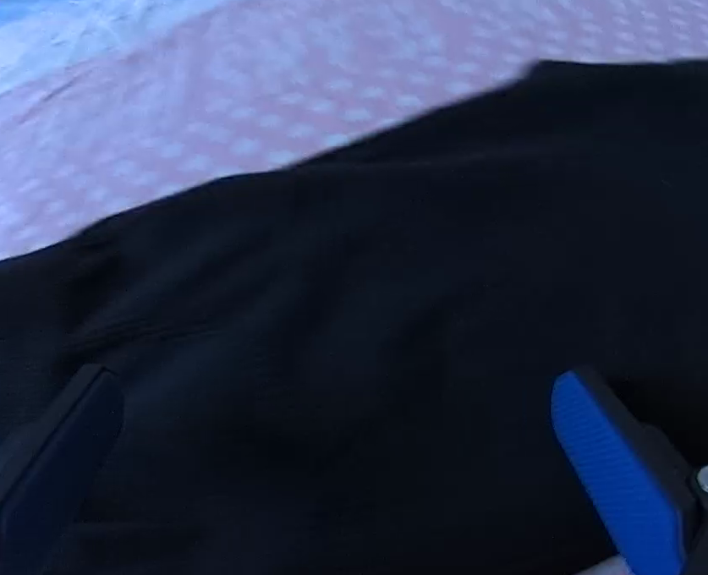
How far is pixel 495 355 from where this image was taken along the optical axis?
127mm

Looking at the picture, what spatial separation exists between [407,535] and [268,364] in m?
0.06

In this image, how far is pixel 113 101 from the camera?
0.874 ft

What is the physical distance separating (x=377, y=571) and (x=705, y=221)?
0.14 metres

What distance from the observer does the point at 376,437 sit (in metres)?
0.12

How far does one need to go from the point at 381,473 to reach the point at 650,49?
24.4cm

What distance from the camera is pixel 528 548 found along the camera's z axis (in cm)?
9.8

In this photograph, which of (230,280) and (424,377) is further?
(230,280)

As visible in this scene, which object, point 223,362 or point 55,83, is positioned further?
point 55,83

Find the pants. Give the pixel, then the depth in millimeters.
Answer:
[435,323], 135 millimeters

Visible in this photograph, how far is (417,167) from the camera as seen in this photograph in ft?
0.55

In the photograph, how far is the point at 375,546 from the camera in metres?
0.10

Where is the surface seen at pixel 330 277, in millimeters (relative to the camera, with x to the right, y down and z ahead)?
(-7, -3, 147)

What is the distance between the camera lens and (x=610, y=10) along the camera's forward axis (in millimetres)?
248

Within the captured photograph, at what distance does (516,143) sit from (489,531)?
0.419 feet

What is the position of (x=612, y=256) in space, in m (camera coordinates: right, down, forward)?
(0.075, -0.007, 0.137)

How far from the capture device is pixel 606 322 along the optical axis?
127mm

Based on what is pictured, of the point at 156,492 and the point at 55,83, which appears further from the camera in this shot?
the point at 55,83
